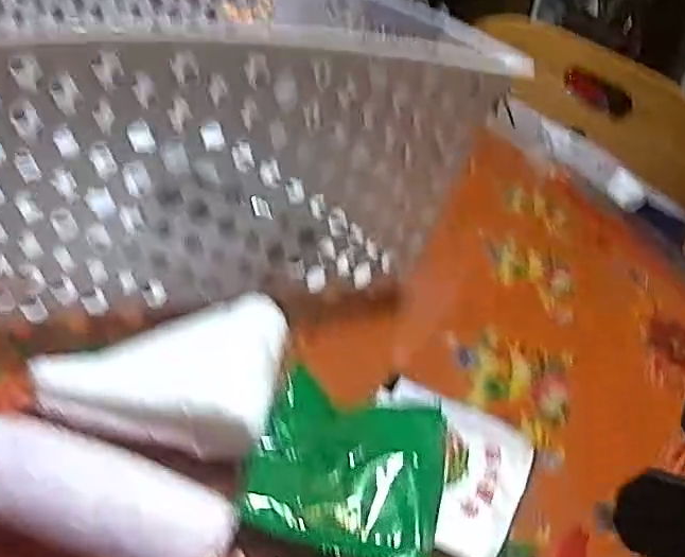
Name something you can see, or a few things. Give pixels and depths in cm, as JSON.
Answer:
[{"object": "green packet", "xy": [346, 479], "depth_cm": 19.6}, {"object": "white packet", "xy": [484, 500], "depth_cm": 20.9}, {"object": "white perforated basket", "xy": [98, 148], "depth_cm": 18.9}, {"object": "rolled white towel", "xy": [70, 489], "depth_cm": 15.2}, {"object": "folded white cloth", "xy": [175, 384], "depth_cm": 19.7}]

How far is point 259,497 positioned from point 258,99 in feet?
0.41

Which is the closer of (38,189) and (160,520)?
(160,520)

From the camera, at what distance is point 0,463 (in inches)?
5.96

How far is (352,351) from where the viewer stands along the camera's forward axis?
277 millimetres

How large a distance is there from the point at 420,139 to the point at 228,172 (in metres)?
0.08

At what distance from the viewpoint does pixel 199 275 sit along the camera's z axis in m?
0.25

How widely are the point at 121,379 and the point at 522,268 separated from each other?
267mm

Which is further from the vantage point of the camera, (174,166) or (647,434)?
(647,434)

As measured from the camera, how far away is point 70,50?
0.17 metres

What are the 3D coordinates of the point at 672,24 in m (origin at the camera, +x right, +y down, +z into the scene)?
(1.687, -1.306, 2.787)

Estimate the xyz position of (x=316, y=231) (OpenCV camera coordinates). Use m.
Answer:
(-0.010, -0.018, 0.259)

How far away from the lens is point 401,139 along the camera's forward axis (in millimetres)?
248

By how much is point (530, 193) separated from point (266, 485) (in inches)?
15.24

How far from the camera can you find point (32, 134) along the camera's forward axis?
0.574 ft

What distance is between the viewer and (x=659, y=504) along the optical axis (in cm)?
12.8

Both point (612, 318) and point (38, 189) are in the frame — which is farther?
point (612, 318)

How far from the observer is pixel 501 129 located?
25.63 inches
